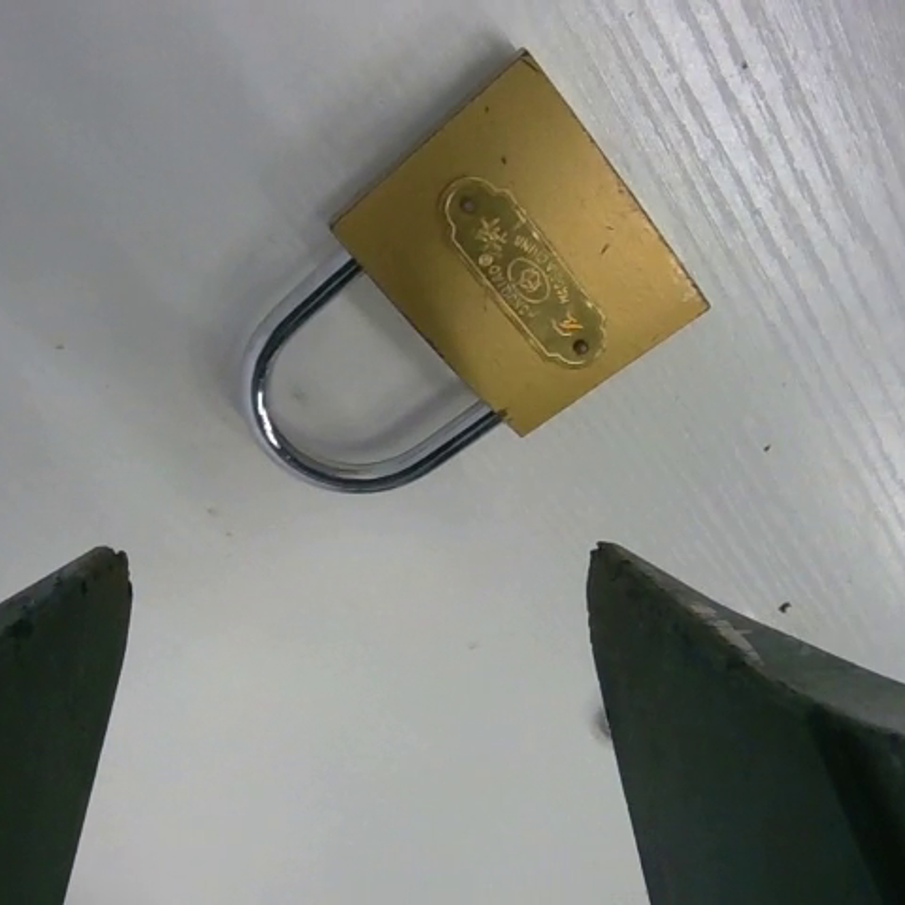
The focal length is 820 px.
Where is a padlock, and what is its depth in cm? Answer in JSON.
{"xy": [502, 236], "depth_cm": 16.2}
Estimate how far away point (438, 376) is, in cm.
19.5
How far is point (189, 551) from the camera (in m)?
0.226
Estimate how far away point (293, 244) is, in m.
0.179
